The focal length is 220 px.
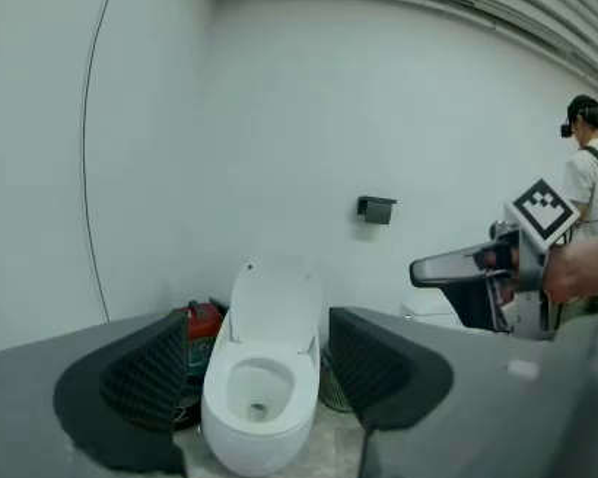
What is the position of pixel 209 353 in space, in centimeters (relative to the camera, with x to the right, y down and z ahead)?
(-40.8, 56.3, 96.2)

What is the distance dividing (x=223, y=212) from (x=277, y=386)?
94.5 centimetres

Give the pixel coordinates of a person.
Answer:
[591, 185]

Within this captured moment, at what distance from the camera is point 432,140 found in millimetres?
1176

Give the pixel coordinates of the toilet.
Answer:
(260, 413)

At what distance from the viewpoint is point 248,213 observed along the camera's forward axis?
1245 millimetres

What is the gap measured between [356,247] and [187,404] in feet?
3.986

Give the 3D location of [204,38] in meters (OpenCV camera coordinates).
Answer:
(-0.598, -1.356, 1.030)

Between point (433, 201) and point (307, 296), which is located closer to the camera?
point (307, 296)

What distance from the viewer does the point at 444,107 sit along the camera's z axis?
1144 mm

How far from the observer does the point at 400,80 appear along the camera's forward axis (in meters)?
1.125

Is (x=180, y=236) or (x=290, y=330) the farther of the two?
(x=180, y=236)

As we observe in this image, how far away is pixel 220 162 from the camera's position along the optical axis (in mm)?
1201

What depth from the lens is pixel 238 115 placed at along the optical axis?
3.815 feet

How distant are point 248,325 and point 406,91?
1562mm

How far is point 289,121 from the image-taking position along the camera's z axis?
1169 millimetres

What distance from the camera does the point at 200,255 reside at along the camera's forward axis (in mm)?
1281

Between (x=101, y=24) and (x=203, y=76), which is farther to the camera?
(x=203, y=76)

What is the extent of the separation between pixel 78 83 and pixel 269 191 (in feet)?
3.344
